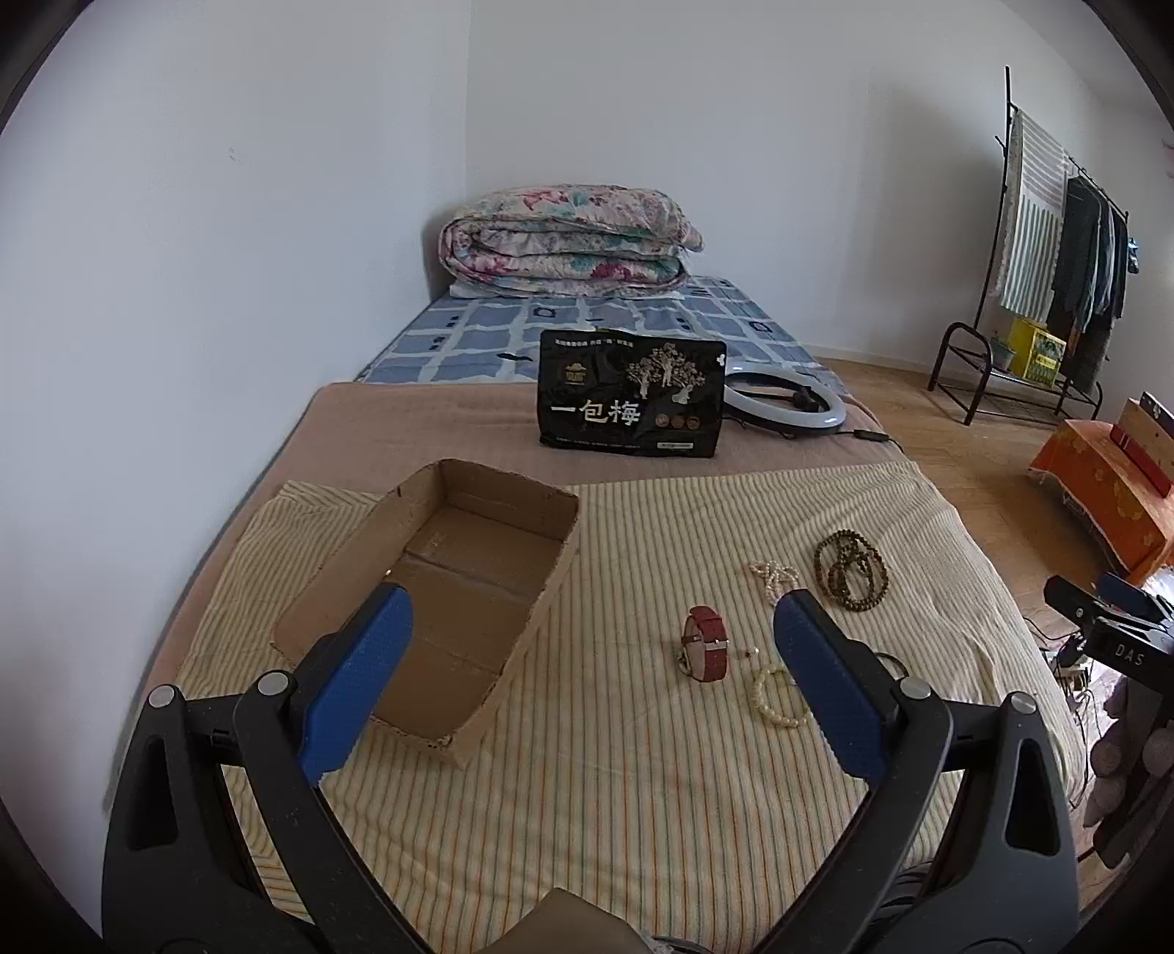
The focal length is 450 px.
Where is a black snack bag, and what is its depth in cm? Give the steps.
Location: (621, 392)
Opposite edges: (539, 383), (722, 402)
Size in the image = sqrt((722 - 539)^2 + (402 - 383)^2) = 184 px
Actual size: about 23.1 cm
Distance = focal length * actual size / size in the image = 450 * 23.1 / 184 = 56.5 cm
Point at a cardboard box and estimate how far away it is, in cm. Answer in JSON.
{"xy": [478, 544], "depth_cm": 43.0}
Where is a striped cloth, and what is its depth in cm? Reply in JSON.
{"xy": [621, 783], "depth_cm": 25.8}
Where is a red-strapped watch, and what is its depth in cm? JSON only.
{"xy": [703, 641], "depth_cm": 30.3}
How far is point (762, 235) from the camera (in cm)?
155.0
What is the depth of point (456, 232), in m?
1.084
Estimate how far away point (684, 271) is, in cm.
121.5
